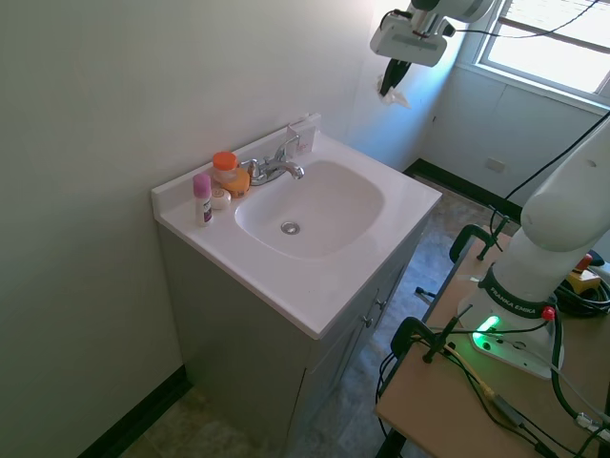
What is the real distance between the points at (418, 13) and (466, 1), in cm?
12.6
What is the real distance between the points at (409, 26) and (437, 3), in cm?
14.3
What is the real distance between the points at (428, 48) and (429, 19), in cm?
9.2
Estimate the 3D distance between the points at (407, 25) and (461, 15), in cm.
13.0
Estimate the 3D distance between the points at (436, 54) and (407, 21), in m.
0.131
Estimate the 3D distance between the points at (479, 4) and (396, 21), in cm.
17.3
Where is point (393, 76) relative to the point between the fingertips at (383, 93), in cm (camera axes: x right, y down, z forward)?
1.4, -2.6, -4.6
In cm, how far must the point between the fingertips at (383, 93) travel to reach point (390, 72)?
6.1
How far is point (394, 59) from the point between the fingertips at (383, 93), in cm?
9.4
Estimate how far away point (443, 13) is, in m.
0.734
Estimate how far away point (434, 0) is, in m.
0.691
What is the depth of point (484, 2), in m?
0.720
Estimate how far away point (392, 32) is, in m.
0.833
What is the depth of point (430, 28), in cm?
82.8
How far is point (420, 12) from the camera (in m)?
0.811
